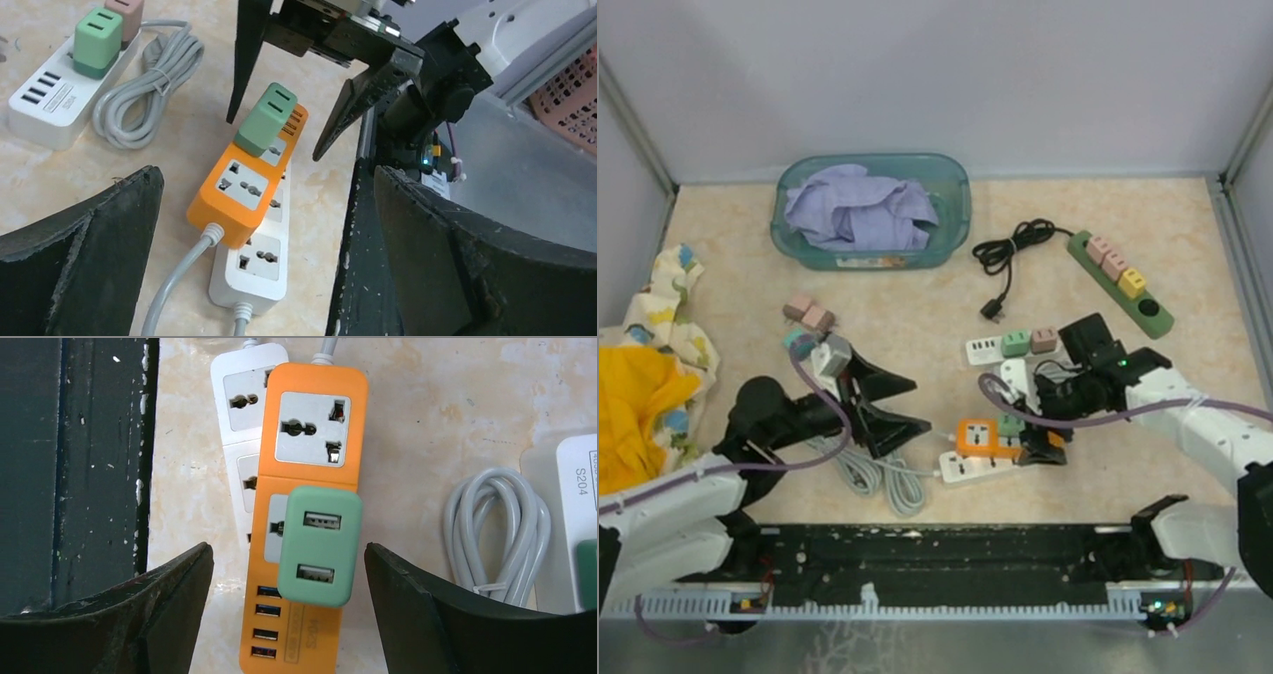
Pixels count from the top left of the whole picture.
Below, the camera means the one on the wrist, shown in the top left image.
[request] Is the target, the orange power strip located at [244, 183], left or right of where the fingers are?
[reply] left
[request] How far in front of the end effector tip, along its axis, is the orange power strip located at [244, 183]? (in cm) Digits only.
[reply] 6.8
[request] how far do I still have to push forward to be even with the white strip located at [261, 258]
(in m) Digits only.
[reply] 0.026
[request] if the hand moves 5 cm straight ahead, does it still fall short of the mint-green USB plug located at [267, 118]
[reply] yes
